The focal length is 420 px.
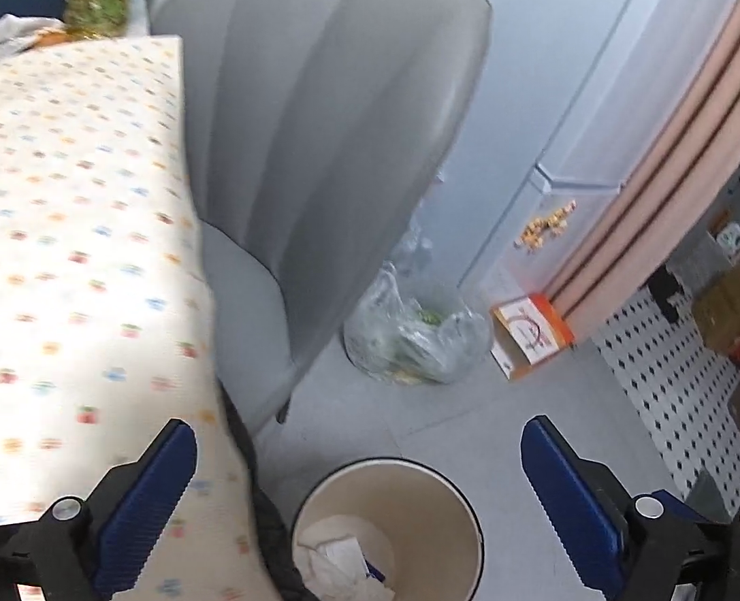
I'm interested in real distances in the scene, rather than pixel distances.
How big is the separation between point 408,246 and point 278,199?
1.816 ft

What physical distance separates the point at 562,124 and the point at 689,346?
1.773 metres

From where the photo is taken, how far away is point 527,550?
0.871 metres

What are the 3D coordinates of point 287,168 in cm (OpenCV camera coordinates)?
(-10.6, -17.2, 51.9)

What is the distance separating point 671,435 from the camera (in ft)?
4.243

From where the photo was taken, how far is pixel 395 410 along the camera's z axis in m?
1.019

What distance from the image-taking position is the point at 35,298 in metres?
0.152

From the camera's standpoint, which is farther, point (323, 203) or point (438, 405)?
point (438, 405)

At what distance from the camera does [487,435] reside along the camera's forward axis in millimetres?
1053

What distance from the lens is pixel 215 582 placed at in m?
0.114

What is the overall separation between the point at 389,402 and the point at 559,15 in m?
0.984

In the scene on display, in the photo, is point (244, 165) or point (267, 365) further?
point (244, 165)

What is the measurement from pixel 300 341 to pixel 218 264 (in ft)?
0.584

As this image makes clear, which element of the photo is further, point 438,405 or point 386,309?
point 438,405

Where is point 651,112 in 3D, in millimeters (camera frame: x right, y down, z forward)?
(697, -464, 786)

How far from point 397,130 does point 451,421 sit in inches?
33.09

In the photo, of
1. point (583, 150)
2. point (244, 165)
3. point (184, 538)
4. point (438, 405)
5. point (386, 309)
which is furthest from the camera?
point (438, 405)

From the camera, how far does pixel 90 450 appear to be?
125 mm

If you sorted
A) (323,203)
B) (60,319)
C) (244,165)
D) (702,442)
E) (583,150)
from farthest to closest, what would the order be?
(702,442)
(583,150)
(244,165)
(323,203)
(60,319)

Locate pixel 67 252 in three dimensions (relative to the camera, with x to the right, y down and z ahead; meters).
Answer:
(-0.155, -0.026, 0.174)

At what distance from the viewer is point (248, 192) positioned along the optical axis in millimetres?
574

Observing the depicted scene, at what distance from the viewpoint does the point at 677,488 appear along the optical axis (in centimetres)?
114.1

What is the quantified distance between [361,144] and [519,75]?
593mm
